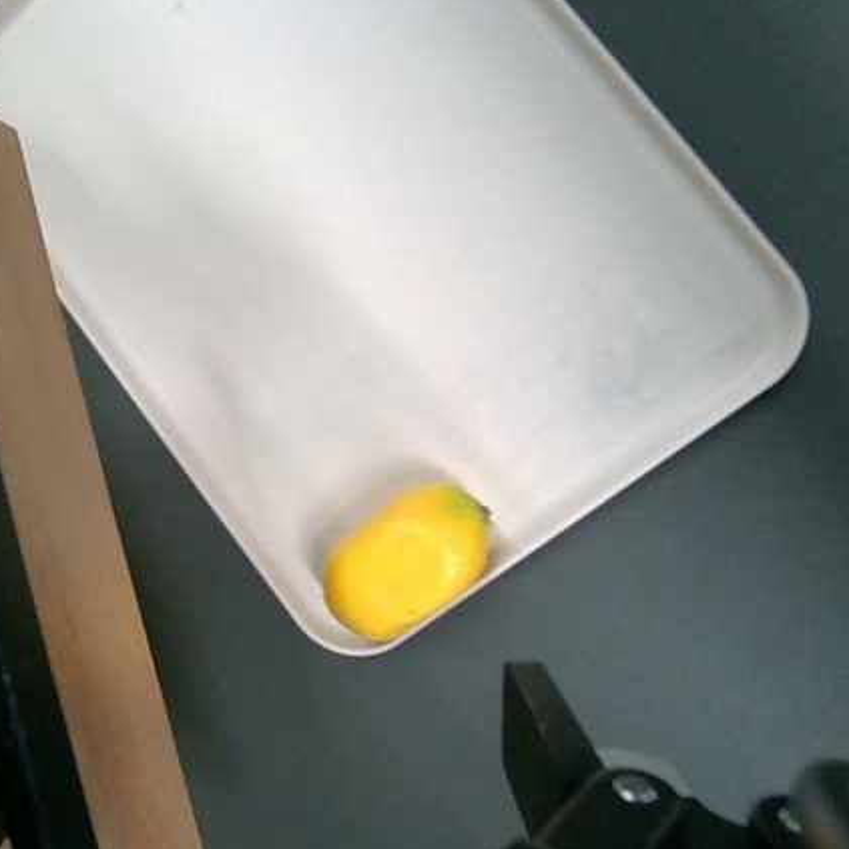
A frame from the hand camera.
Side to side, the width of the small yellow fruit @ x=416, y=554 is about 4.7 centimetres.
